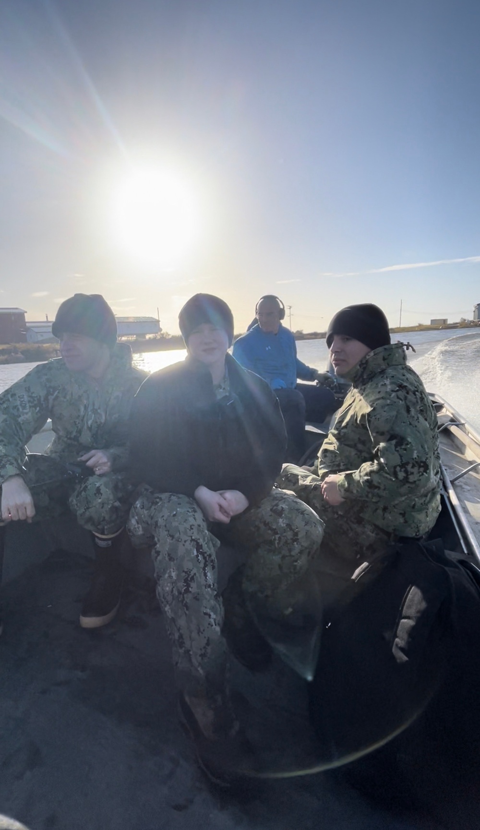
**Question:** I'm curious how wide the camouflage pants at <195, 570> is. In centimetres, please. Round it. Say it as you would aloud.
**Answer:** Fifty centimetres.

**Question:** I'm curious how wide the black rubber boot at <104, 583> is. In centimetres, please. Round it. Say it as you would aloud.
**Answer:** Ten centimetres.

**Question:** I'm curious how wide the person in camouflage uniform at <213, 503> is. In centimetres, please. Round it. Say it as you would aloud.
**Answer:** Fifty-five centimetres.

